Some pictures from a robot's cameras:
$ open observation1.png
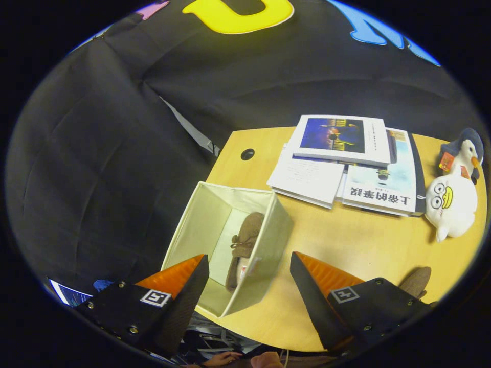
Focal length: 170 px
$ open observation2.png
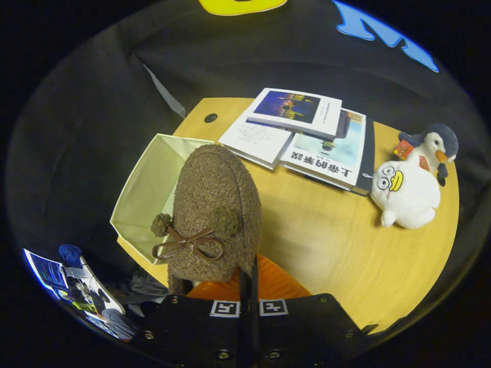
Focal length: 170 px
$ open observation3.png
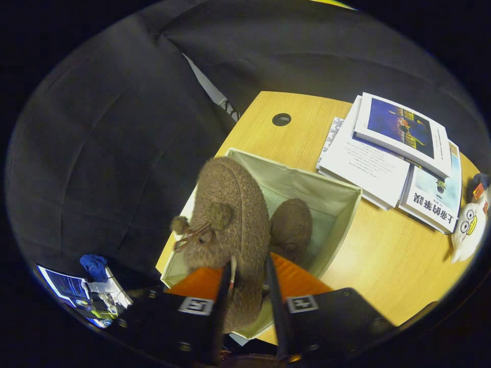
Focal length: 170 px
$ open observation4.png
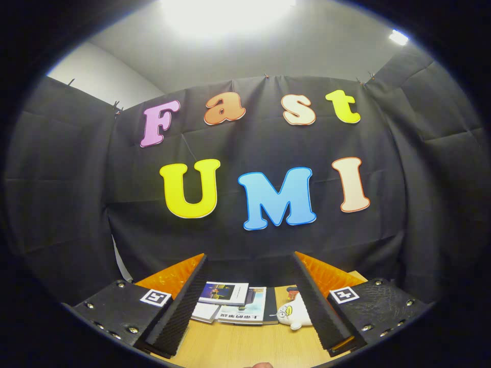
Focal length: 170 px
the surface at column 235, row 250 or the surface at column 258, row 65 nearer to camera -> The surface at column 235, row 250
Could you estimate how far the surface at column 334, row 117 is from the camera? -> Roughly 777 mm
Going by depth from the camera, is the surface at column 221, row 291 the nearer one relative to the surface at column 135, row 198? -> Yes
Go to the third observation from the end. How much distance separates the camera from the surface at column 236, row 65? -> Roughly 494 mm
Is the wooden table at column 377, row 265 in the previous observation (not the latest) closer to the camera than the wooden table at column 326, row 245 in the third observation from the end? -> Yes
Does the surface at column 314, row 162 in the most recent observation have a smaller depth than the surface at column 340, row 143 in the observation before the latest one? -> No
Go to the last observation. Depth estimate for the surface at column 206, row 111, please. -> Roughly 867 mm
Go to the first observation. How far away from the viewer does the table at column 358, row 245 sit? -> Roughly 285 mm
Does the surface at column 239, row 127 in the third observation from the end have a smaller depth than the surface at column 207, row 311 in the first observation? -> No
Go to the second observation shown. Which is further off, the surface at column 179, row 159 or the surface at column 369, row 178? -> The surface at column 179, row 159
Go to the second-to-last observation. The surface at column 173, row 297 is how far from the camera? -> Roughly 60 mm
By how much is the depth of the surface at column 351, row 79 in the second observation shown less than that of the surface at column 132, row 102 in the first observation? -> 238 mm
